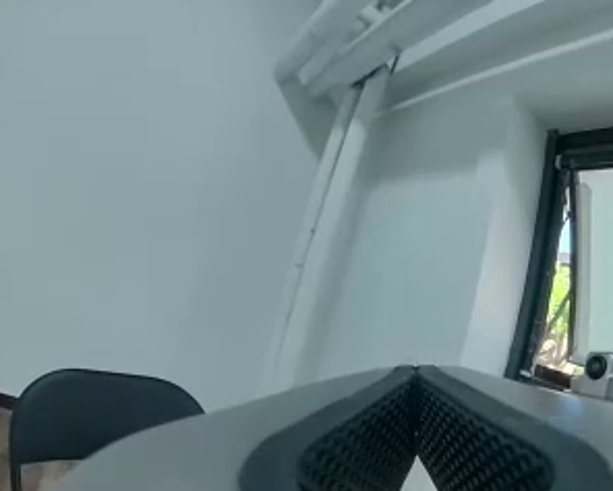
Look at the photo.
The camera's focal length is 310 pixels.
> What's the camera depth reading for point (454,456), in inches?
3.1
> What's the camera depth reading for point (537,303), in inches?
32.4
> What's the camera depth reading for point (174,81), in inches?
59.2
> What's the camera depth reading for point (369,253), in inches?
53.3
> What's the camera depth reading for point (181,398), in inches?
30.3
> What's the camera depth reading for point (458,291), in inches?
33.9
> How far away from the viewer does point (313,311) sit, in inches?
52.8
